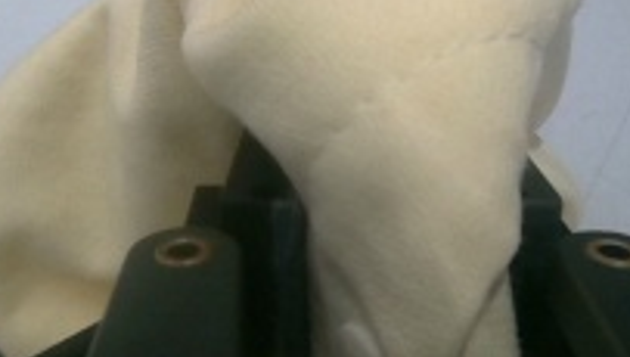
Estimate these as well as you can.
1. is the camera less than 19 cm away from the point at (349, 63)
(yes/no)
Yes.
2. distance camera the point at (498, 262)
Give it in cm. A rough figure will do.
Depth: 8 cm.
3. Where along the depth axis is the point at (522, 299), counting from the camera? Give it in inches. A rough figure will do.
Around 3 in.
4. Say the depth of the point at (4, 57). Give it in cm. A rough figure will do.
The point at (4, 57) sits about 24 cm away.
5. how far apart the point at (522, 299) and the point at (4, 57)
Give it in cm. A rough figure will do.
I'd say 21 cm.
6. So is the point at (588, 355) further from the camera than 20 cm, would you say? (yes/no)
No.
